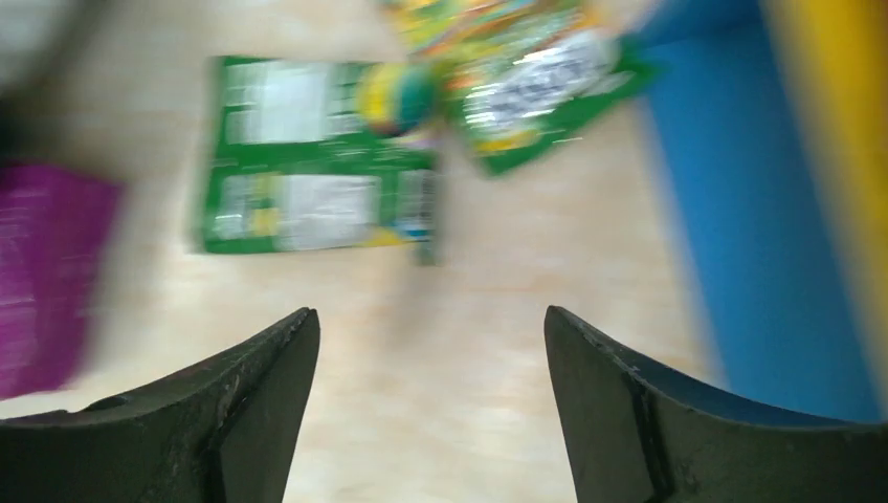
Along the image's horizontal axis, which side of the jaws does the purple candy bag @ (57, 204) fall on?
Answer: Left
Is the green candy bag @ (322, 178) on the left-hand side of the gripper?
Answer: Yes
